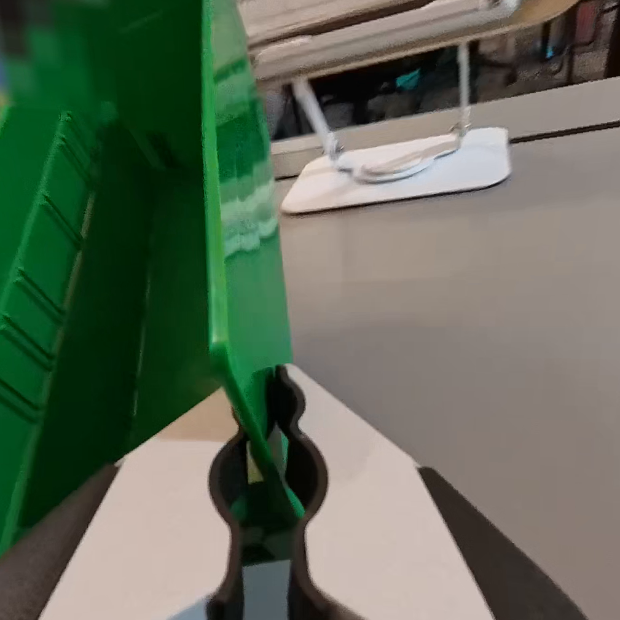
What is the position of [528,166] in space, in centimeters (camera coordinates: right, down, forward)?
(20.3, -12.7, 52.5)

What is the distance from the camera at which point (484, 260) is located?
0.40m

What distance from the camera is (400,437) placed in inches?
10.15

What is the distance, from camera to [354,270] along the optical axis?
1.398 ft

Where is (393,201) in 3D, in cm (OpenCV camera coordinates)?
(7.9, -9.9, 52.7)

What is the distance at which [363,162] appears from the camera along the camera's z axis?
24.29 inches

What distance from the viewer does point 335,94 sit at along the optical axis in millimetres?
2436

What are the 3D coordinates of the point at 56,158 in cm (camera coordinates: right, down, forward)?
(-12.1, -6.9, 24.5)

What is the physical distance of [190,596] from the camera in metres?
0.06

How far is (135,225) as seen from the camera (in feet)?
0.95

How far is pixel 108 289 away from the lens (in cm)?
24.3

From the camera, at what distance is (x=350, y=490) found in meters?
0.09
